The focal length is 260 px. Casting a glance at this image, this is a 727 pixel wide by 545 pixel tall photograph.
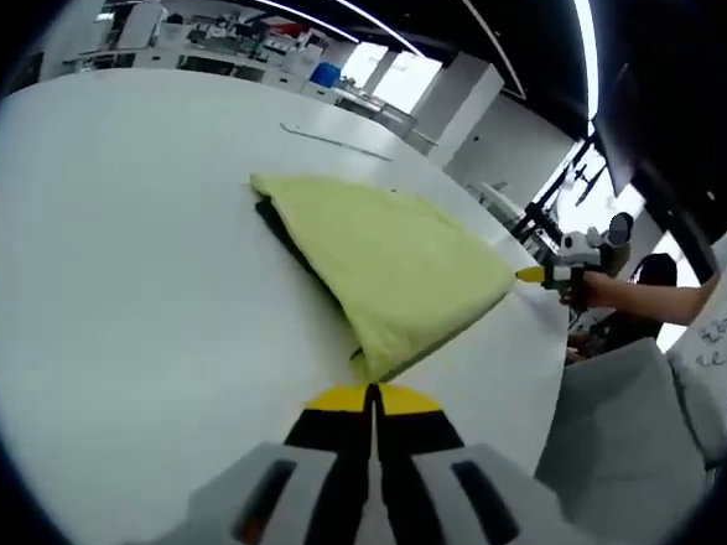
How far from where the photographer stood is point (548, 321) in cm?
39.7

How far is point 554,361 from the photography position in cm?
29.8

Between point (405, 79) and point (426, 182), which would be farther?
point (405, 79)

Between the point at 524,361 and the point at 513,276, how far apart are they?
0.223 meters

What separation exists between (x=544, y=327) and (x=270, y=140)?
53.5 centimetres

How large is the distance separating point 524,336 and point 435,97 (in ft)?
16.314

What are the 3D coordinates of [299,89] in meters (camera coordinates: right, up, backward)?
(-0.600, 1.669, -1.917)

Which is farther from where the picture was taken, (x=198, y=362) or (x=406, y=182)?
(x=406, y=182)

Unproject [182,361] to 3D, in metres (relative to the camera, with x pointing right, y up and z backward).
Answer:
(-0.087, -0.042, -0.098)

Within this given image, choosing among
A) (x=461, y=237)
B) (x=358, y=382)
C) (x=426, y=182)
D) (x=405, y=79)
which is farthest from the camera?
(x=405, y=79)

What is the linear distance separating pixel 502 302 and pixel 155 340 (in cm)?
37.9

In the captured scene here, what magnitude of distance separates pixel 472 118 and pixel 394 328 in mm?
5089

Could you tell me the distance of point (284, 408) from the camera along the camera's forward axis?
0.110 metres

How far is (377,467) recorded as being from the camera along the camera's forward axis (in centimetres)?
10.9

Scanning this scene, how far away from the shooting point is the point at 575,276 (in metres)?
0.342

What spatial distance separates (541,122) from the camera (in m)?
3.662

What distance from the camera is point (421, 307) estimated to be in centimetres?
21.1

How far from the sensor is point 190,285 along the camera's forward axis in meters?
0.127

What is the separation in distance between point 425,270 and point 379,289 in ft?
0.263

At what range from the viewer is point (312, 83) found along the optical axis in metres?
1.943

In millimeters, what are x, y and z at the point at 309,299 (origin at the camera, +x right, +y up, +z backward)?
(-36, -17, -169)

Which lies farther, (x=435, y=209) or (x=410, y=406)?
(x=435, y=209)

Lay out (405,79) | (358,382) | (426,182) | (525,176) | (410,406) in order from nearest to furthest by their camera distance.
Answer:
(410,406), (358,382), (426,182), (525,176), (405,79)
